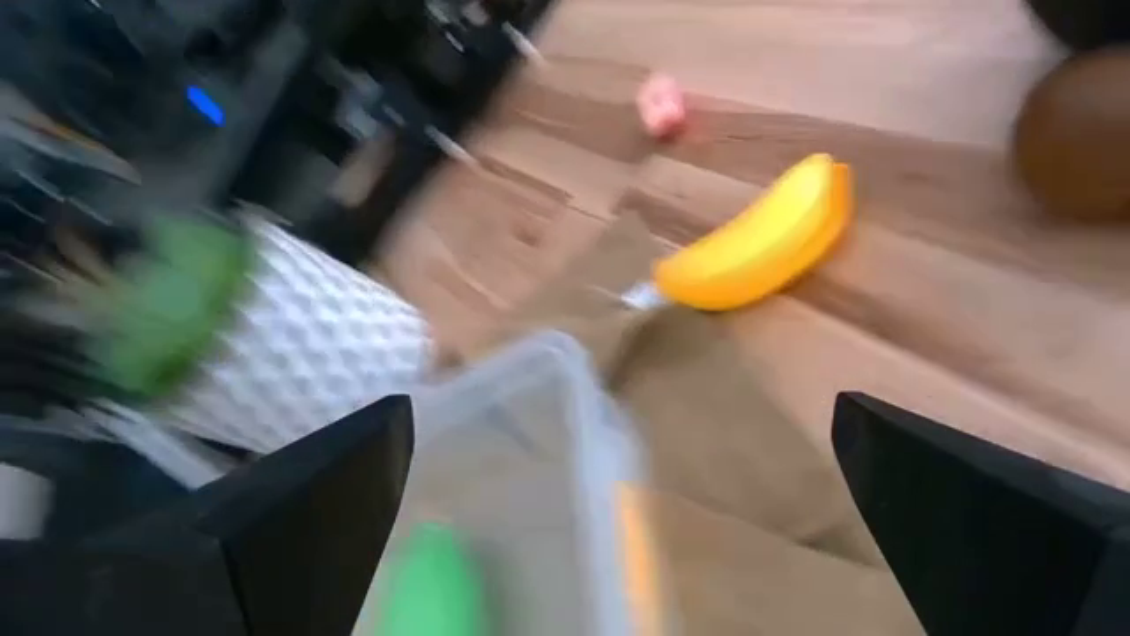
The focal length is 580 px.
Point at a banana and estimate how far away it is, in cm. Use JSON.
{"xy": [747, 258], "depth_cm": 24.0}
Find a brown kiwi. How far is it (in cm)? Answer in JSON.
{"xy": [1072, 124], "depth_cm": 17.2}
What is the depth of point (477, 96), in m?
0.489
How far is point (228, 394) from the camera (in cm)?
30.1
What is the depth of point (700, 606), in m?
0.211
